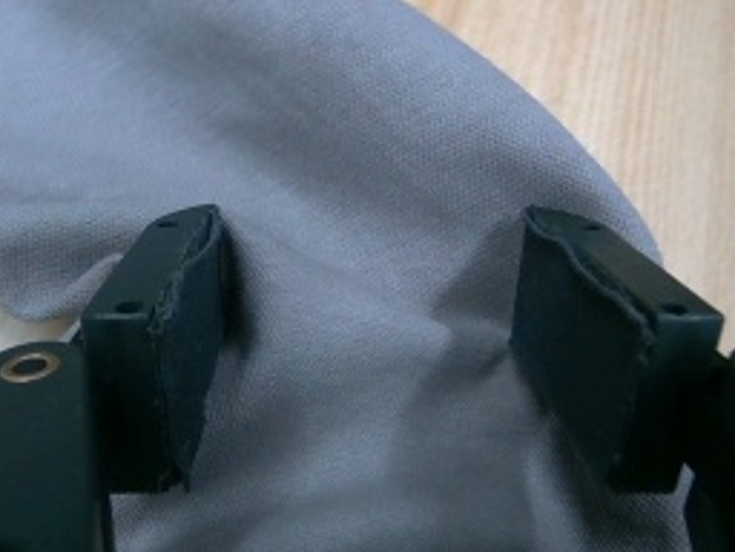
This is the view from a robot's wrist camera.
| point (170,4) range from camera | 12.3cm |
| point (460,337) distance from point (432,536) | 3.2cm |
| true distance point (412,196) to the grey cloth at pixel (351,145) | 1.9cm |
| viewer distance to the grey cloth at pixel (351,145) | 12.0cm |
| closer: point (371,73) or point (432,536) | point (432,536) |
| further back: point (285,102) or point (630,484) | point (285,102) |
